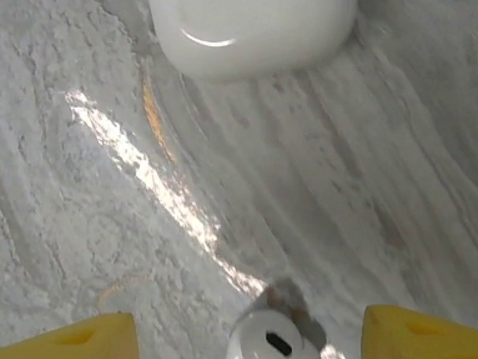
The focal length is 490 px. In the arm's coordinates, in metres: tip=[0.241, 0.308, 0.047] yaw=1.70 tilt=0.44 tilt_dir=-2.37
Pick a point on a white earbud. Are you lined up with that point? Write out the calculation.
White earbud: at (268, 347)
Where the gripper would land: (282, 273)
Offset right in the picture ≈ -0.001 m
Offset up in the picture ≈ -0.015 m
Picture right, in the arm's axes = (cos(yaw), sin(yaw)) = (cos(1.70), sin(1.70)) = (-0.129, 0.992)
Picture up, in the arm's axes = (-sin(yaw), cos(yaw)) = (-0.992, -0.129)
Move = offset right × picture right + offset up × picture up = -0.001 × (-0.129, 0.992) + (-0.015) × (-0.992, -0.129) = (0.015, 0.001) m
New position = tip + move = (0.241, 0.308) + (0.015, 0.001) = (0.256, 0.309) m
Length of the move = √(0.015² + 0.001²) = 0.015 m
Lined up (within 0.02 m)? 0.015 < 0.02, so yes
